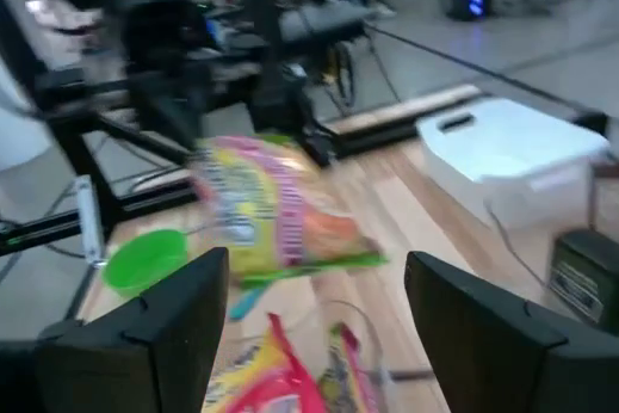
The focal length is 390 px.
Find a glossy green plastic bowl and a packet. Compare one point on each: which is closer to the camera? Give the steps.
Glossy green plastic bowl: at (152, 257), depth ≈ 56.1 cm
Packet: at (265, 384), depth ≈ 23.0 cm
Comparison: 23.0 < 56.1
Closer: packet
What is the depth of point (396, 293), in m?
0.424
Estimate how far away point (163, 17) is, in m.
0.301
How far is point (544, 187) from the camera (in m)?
0.424
